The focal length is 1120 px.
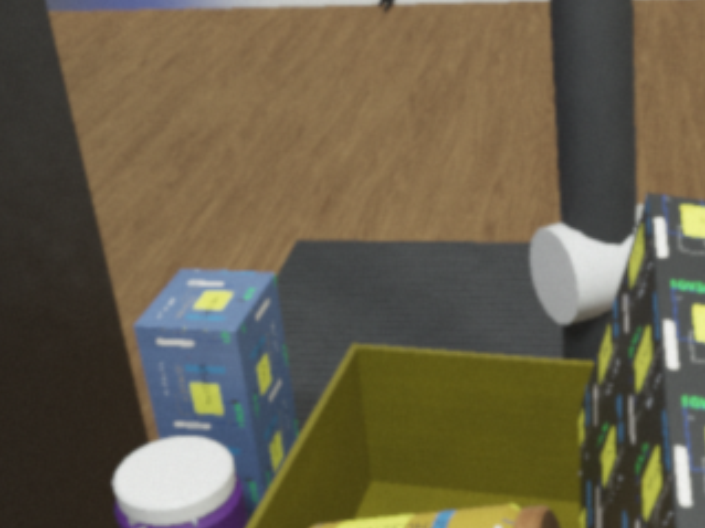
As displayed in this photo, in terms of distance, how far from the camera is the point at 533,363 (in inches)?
29.08

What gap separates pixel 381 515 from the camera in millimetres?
790

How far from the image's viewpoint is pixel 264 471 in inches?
29.29

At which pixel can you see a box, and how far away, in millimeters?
(701,495), 402 millimeters

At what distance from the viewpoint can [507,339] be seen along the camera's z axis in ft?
3.278

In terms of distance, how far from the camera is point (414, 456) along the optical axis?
2.639ft

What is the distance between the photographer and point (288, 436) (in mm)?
790
